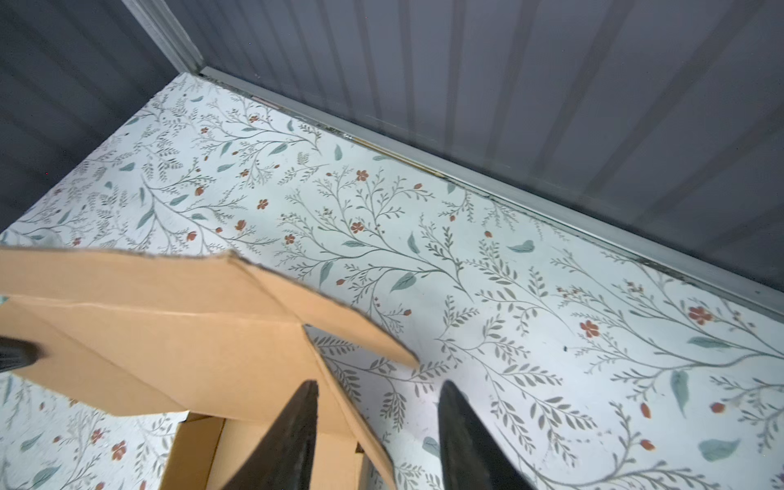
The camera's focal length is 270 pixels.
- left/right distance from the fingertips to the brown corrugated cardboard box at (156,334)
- 11.2 centimetres left
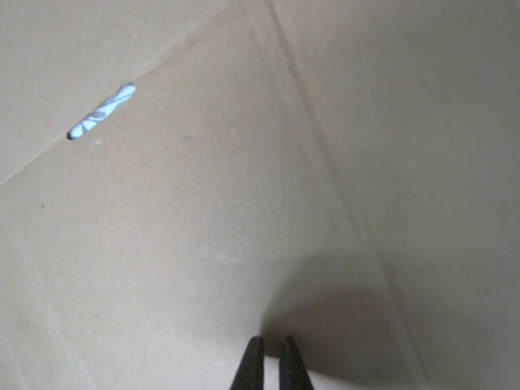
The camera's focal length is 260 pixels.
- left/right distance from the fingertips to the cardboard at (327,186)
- 1.7 centimetres right
